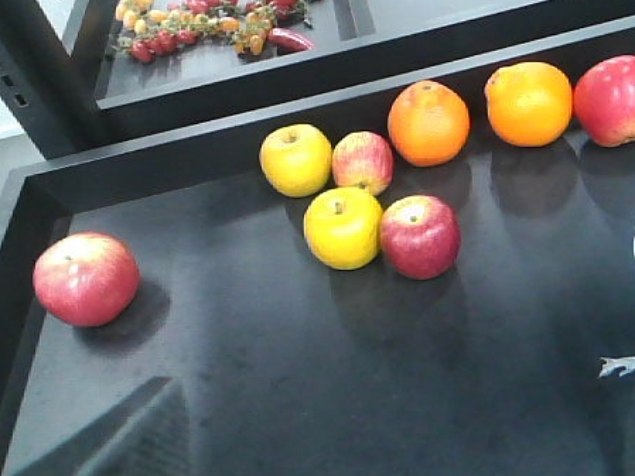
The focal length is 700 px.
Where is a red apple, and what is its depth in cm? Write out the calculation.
Location: (85, 276)
Edge pixels: (54, 244), (121, 311)
Apparent size = √((121 − 54)² + (311 − 244)²) = 95 px
True size ≈ 9.0 cm
Distance from the camera = focal length × true size / apparent size = 700 × 9.0 / 95 = 66.3 cm
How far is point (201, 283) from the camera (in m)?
0.731
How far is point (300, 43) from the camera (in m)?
1.000
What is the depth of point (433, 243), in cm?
64.0
